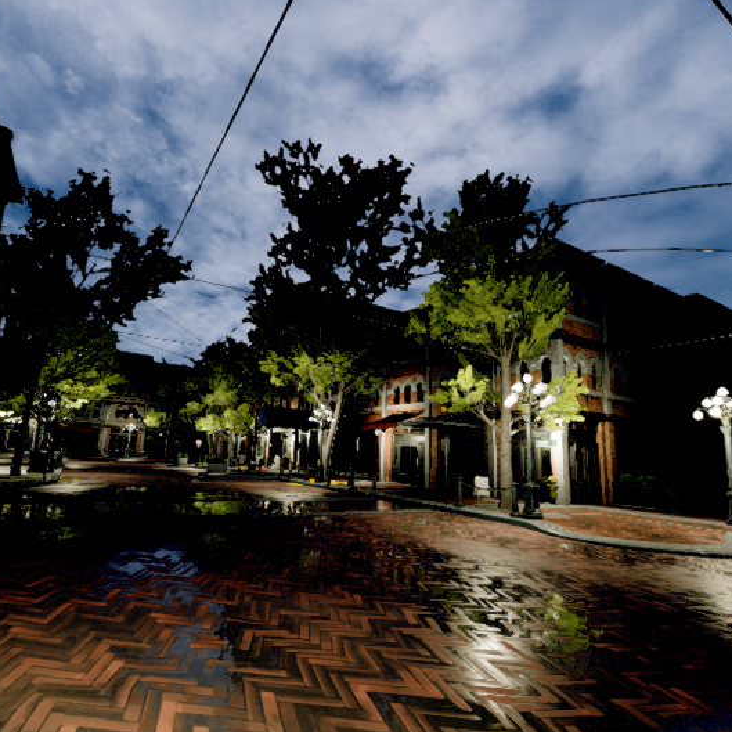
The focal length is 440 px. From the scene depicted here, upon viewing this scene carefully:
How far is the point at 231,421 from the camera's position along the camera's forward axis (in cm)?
2929

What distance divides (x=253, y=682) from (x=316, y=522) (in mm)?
6896

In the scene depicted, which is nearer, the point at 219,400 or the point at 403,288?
the point at 403,288

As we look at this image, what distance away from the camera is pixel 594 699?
3.03 metres

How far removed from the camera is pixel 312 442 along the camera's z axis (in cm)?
3134

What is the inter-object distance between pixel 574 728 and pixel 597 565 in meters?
5.20

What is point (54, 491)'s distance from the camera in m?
12.7

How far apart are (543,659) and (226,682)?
2.46 metres

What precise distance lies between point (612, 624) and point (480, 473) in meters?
15.0

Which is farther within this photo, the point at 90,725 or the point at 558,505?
the point at 558,505

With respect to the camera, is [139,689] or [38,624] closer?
[139,689]

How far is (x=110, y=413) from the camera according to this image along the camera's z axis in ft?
164

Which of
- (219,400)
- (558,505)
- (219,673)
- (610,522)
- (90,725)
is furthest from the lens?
(219,400)

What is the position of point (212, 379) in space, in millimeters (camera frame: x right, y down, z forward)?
(-12658, 1262, 35601)

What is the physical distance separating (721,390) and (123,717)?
15.4m

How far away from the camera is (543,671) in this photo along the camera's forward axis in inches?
133

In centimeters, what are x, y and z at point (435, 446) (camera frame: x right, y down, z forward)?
(328, 395, 2151)

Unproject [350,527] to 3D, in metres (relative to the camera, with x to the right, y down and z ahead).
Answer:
(-0.34, 3.41, 9.19)

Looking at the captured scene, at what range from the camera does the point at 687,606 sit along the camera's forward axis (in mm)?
5284

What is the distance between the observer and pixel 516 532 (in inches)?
394

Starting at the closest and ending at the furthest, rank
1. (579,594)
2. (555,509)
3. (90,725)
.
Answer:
(90,725), (579,594), (555,509)

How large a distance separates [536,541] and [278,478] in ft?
53.8

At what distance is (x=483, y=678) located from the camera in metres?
3.20
